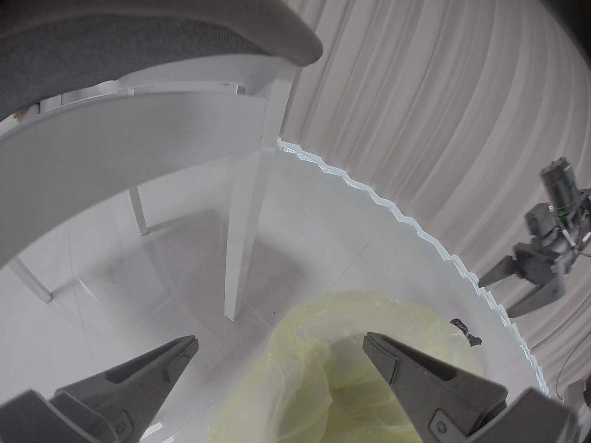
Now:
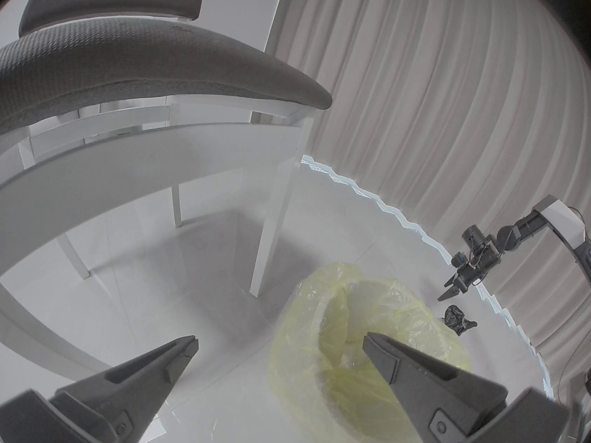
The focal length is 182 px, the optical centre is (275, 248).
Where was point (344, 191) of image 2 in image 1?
[334, 183]
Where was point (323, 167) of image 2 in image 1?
[312, 156]
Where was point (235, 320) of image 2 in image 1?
[208, 351]
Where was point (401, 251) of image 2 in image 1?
[397, 250]
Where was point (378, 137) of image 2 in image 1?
[371, 125]
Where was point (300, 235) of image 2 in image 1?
[285, 238]
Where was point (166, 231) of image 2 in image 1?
[131, 241]
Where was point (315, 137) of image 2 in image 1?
[303, 124]
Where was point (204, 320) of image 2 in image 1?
hidden
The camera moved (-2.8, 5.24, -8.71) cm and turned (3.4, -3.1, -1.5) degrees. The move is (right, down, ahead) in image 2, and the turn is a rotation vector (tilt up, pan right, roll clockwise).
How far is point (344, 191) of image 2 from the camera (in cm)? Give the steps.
Match in image 1: (334, 183)
Lens distortion: small
Corrected for the turn = (334, 183) rotated by (-3.4, 3.1, 1.5) degrees = (345, 195)
Parallax in y = 195 - 191 = 4 px, too small to triangulate
Depth ≈ 120.7 cm
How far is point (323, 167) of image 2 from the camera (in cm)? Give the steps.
Match in image 1: (312, 156)
Lens distortion: too large to triangulate
Depth ≈ 144.1 cm
